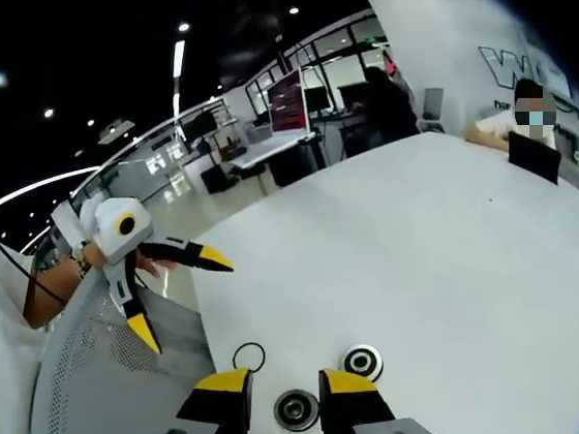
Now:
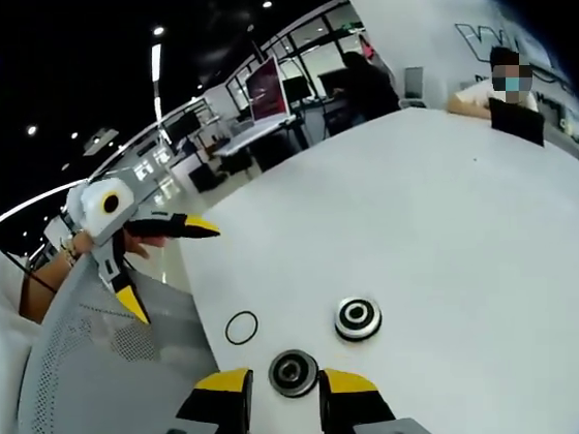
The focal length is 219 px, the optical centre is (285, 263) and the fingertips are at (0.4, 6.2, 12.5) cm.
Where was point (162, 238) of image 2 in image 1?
[175, 263]
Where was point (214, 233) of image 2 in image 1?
[228, 268]
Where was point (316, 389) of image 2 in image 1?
[318, 424]
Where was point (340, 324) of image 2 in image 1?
[344, 370]
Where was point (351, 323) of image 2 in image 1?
[354, 371]
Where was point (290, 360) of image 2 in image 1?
[294, 399]
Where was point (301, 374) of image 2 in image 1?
[304, 413]
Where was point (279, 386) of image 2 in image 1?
[283, 422]
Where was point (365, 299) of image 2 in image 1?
[369, 348]
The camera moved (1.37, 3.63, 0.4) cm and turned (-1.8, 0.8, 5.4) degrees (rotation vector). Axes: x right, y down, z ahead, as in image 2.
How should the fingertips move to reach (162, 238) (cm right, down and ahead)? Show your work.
Match in image 1: (175, 263)
Lens distortion: too large to triangulate
Depth by eye: about 27.7 cm
Right of the camera: about -17.6 cm
Down from the camera: about -3.6 cm
From the fingertips = (right, down, depth) - fingertips = (-17.6, -3.6, 27.7) - (0.4, 6.2, 12.5) = (-18.0, -9.8, 15.2) cm
Would the fingertips close on that exact spot? no
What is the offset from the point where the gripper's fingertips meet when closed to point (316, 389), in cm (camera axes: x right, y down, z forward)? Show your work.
Match in image 1: (318, 424)
Lens distortion: too large to triangulate
Depth by eye: about 16.4 cm
Right of the camera: about 2.6 cm
Down from the camera: about 10.8 cm
From the fingertips = (right, down, depth) - fingertips = (2.6, 10.8, 16.4) - (0.4, 6.2, 12.5) = (2.2, 4.6, 3.9) cm
Would the fingertips close on that exact spot? no
